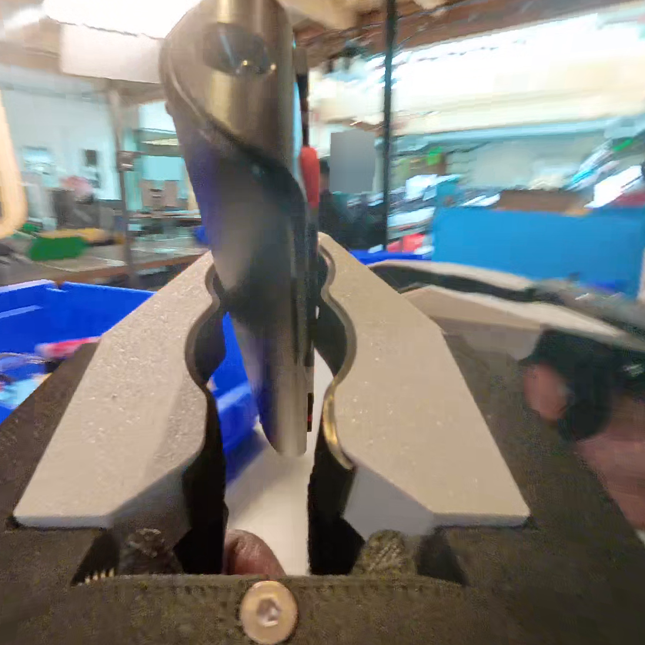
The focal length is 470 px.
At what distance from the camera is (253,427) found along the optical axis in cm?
36.9

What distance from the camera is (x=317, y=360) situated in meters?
0.538

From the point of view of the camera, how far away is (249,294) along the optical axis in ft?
0.310

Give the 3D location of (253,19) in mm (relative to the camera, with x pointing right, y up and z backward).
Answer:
(-11, 45, -66)

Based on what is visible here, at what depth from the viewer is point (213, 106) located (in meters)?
0.062

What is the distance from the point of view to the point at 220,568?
0.789 feet

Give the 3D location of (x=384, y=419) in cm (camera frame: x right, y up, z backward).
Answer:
(0.9, -1.6, -8.0)

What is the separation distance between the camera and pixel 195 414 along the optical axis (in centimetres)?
7.7

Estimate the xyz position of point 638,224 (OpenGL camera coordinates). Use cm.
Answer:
(48.0, 15.6, -80.7)

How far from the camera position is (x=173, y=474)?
0.222 ft

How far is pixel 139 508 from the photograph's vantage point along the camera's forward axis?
0.210ft

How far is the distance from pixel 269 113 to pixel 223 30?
14mm

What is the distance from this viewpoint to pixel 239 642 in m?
0.050
